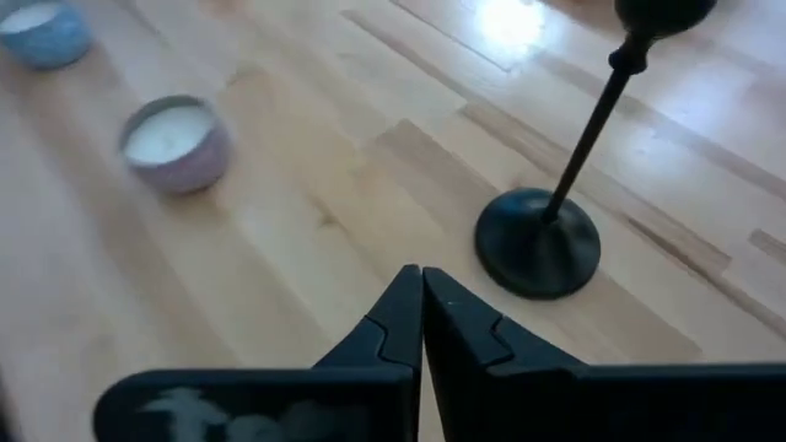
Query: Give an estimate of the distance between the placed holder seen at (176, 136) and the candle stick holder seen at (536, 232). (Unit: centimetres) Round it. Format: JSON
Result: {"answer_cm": 22}
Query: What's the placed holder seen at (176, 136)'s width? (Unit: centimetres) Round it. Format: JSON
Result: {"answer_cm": 6}
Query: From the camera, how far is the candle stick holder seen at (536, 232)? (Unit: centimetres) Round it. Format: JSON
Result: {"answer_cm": 22}
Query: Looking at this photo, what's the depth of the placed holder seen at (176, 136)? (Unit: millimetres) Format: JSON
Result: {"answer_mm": 248}
